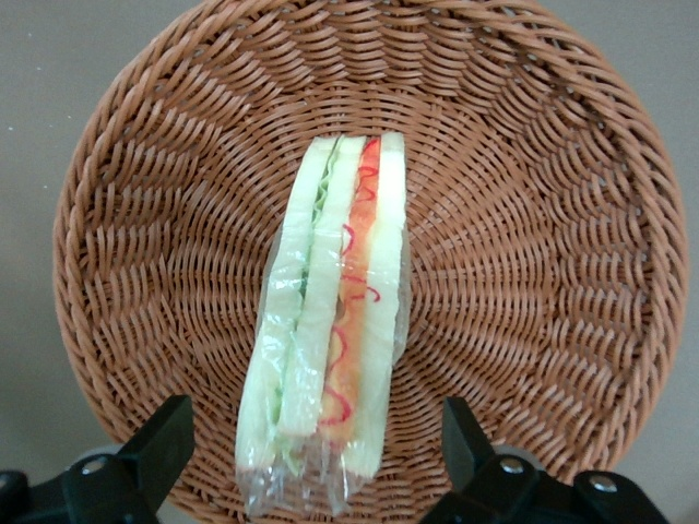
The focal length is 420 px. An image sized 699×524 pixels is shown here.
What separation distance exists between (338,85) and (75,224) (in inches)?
5.68

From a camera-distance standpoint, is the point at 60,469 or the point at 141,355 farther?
the point at 60,469

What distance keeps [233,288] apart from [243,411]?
0.378 feet

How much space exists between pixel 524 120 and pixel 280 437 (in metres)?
0.18

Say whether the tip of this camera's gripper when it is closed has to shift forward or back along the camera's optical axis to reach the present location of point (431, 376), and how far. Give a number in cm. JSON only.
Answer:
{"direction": "forward", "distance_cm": 8.2}

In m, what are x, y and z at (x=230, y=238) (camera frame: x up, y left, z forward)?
(0.016, 0.068, 0.236)

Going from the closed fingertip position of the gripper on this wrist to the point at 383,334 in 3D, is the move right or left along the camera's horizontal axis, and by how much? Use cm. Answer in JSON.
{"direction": "right", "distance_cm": 2.3}

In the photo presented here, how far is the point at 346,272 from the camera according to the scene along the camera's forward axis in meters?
0.15

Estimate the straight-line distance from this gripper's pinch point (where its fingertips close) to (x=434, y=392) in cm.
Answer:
10.6

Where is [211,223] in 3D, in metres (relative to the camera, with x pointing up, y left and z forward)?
(0.025, 0.079, 0.236)

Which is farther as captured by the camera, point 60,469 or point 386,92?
point 60,469

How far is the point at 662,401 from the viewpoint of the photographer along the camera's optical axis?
257 millimetres

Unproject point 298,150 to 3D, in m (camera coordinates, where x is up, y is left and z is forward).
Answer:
(0.063, 0.029, 0.225)

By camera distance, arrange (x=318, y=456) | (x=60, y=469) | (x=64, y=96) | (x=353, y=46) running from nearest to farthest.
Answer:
(x=318, y=456)
(x=353, y=46)
(x=64, y=96)
(x=60, y=469)

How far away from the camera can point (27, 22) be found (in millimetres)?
233

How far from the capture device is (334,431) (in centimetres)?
13.4

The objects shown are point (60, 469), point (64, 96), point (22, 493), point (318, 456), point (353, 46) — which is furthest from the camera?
point (60, 469)

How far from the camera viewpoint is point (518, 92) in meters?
0.19

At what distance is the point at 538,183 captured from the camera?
223 millimetres

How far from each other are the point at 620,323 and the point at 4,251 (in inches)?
13.74

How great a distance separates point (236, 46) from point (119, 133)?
0.215 ft

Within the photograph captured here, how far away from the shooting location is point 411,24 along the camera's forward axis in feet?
0.60

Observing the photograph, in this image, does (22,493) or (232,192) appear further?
(232,192)

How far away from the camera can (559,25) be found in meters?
0.17

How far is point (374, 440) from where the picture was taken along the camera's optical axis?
0.14m

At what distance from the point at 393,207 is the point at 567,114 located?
0.09m

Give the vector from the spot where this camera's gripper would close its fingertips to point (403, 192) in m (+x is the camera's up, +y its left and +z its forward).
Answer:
(0.083, -0.033, 0.007)
